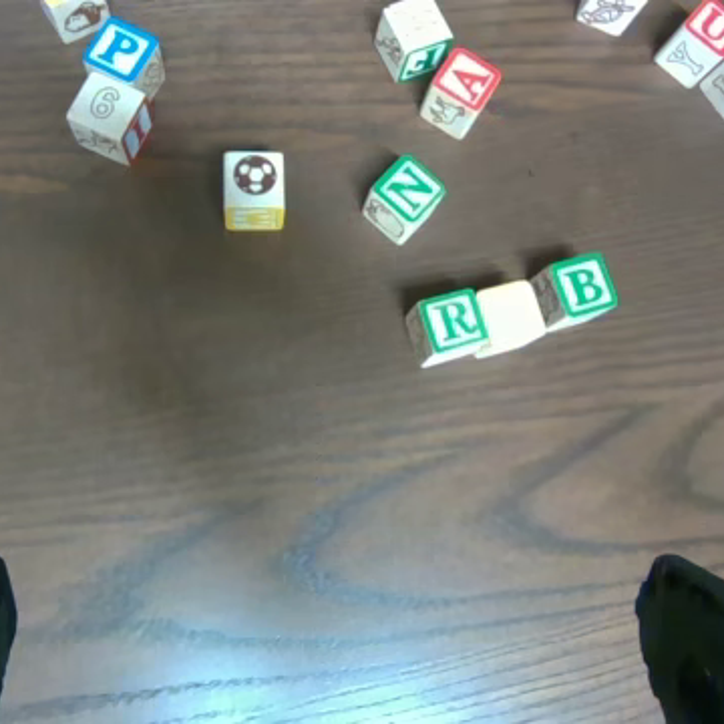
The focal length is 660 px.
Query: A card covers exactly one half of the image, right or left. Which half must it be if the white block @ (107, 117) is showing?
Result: right
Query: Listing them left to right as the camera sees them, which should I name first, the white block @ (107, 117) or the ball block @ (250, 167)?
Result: the white block
